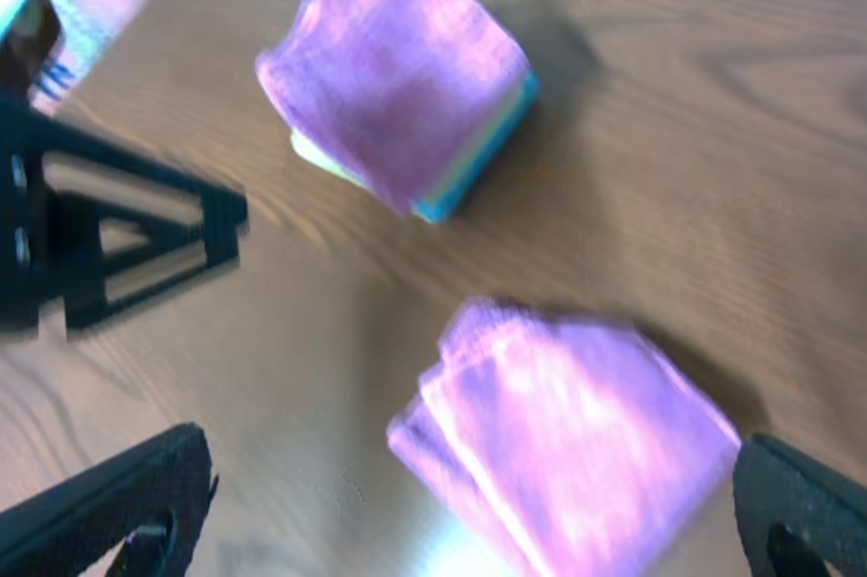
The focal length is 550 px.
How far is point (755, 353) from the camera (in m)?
0.304
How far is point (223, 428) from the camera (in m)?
0.407
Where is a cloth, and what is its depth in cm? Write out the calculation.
Location: (564, 440)
Edges: (478, 531), (640, 336)
Span in pixels = √((640 − 478)² + (531 − 336)²) = 254 px
Actual span ≈ 14.0 cm
Depth = focal length × actual span / span in pixels = 550 × 14.0 / 254 = 30.3 cm
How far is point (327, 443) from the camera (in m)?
0.373
